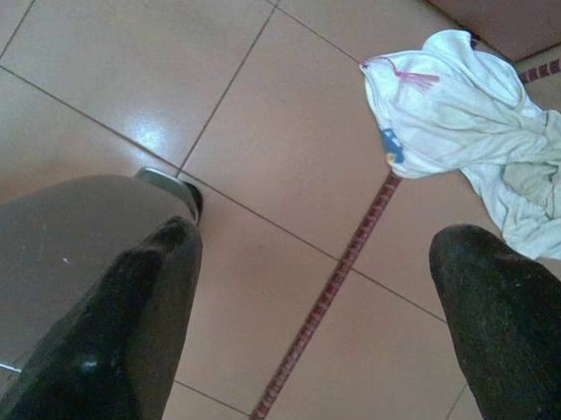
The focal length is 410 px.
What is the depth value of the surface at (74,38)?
594 mm.
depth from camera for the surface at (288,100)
652 mm.
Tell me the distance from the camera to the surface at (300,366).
703 mm.
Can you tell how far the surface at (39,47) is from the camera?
586 mm.
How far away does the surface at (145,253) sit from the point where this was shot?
74 mm.
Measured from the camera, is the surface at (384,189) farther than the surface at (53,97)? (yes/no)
Yes.
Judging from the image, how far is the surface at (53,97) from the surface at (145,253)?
637 mm.
